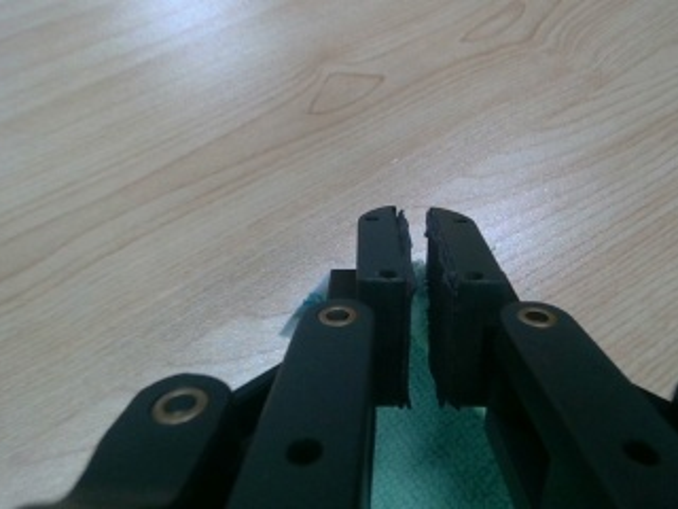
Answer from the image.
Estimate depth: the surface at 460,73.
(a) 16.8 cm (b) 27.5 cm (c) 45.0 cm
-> a
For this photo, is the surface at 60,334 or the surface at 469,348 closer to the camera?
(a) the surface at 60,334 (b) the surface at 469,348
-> b
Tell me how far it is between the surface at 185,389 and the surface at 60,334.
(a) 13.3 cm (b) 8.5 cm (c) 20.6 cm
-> b
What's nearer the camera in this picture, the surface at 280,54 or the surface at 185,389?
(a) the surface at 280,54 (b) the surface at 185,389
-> b
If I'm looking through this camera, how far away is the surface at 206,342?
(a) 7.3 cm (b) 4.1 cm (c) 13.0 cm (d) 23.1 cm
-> c
